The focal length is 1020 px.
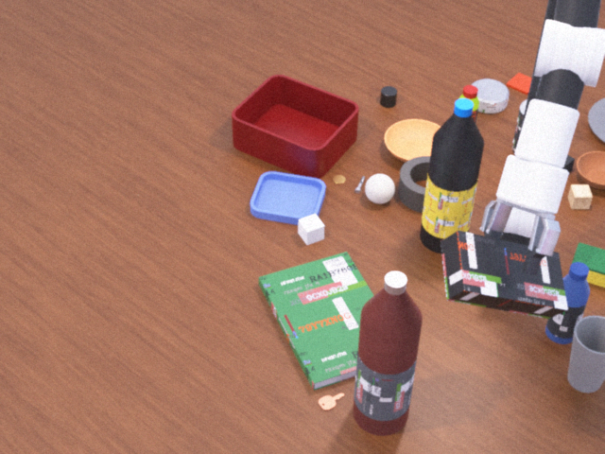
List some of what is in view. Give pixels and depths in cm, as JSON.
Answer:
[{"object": "tray", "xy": [286, 197], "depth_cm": 196.5}, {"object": "bin", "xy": [297, 123], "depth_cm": 212.8}]

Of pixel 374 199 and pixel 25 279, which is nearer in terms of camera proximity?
pixel 25 279

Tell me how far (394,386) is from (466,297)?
0.795ft

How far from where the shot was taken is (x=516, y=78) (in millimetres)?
2248

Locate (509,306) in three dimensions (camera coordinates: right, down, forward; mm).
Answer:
(276, 106, 1354)

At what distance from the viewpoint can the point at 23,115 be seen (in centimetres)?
213.9

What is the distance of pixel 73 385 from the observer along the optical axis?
1642mm

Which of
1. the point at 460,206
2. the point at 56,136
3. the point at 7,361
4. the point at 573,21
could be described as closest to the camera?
the point at 573,21

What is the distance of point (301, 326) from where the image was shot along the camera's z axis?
1.71 m

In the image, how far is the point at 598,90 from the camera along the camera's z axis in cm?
223.1

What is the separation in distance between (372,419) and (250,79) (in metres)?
0.95

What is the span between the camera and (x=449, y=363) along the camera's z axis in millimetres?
1684

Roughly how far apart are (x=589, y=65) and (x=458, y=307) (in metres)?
0.60

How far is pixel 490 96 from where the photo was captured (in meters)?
2.15

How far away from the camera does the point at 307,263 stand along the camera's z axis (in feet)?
5.96

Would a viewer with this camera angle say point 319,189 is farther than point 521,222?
Yes

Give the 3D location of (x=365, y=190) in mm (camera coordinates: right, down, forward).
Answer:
(120, -70, 1946)

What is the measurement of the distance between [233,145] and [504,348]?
2.319 feet
